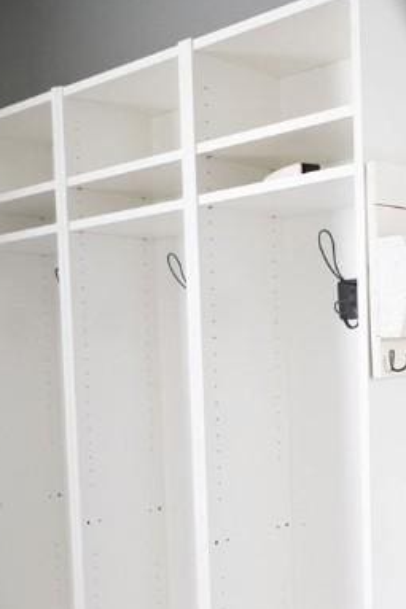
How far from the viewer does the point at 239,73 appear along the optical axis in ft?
7.39

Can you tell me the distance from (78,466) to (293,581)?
0.62 metres

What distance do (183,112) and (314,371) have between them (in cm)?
66

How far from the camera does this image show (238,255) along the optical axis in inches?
86.4

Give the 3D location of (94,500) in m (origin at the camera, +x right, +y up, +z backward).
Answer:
(-0.28, -0.51, -2.41)

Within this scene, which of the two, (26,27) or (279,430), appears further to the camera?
(26,27)

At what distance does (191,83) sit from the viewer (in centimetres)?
211

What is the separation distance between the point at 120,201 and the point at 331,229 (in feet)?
2.17

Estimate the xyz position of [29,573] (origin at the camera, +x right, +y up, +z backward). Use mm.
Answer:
(-522, -804, -2755)

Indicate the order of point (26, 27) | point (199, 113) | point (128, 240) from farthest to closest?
1. point (26, 27)
2. point (128, 240)
3. point (199, 113)

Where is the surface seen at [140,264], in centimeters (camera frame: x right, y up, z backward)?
(-17, 10, -258)

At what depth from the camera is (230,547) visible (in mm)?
2113

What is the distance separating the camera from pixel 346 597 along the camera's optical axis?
216 centimetres

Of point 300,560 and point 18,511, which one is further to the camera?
point 18,511

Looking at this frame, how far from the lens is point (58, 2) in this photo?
299 cm

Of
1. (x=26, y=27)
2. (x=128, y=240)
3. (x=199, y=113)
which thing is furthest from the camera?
(x=26, y=27)

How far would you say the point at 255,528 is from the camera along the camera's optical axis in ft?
7.14

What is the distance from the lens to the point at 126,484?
249cm

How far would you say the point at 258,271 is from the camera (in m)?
2.24

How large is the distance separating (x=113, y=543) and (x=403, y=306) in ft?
3.72

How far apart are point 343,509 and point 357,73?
38.7 inches

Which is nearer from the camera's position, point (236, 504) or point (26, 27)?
point (236, 504)

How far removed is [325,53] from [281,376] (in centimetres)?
74
